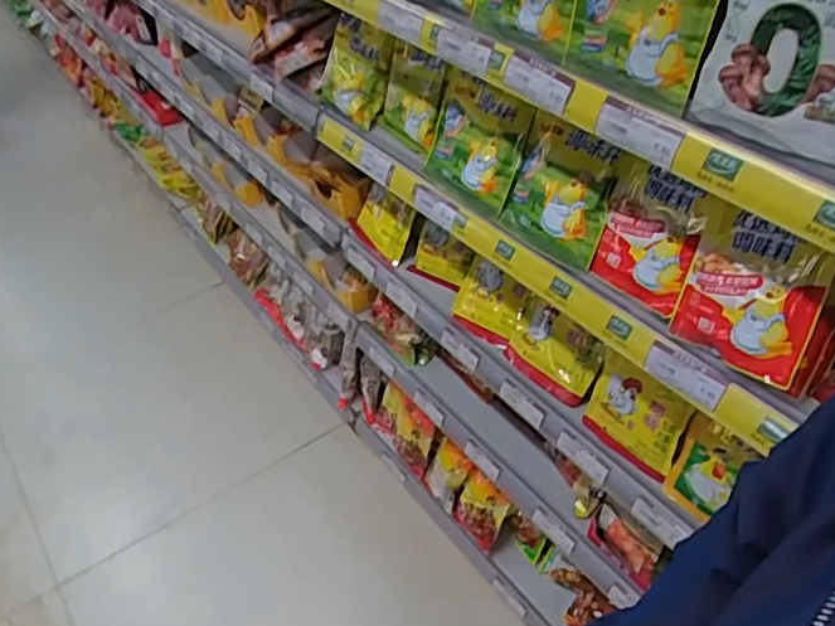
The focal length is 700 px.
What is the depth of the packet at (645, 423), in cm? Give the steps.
Edges: (592, 390), (678, 449)
True size ≈ 14.2 cm
Apparent size = √((678 - 592)² + (449 - 390)²) = 104 px
Depth = focal length × true size / apparent size = 700 × 14.2 / 104 = 95.6 cm
